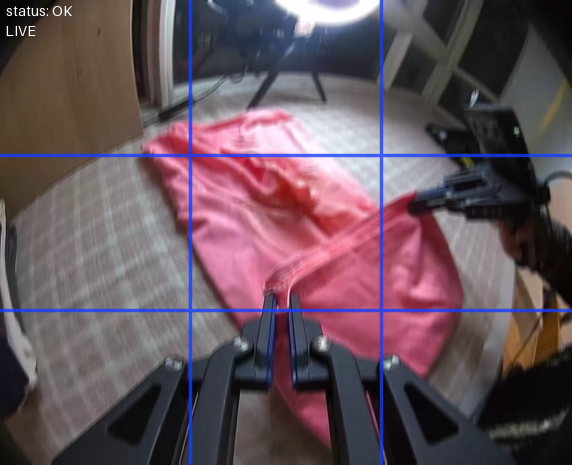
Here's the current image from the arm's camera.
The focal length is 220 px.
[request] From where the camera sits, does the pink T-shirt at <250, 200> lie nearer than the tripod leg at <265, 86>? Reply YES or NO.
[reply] YES
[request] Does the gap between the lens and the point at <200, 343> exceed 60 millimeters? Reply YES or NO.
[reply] YES
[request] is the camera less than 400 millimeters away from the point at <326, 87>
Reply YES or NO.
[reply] NO
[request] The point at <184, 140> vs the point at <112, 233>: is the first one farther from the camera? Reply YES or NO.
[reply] YES
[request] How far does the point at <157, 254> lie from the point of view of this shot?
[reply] 189 millimeters
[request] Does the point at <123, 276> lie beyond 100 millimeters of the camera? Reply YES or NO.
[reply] YES
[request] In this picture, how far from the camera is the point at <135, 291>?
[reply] 165 millimeters
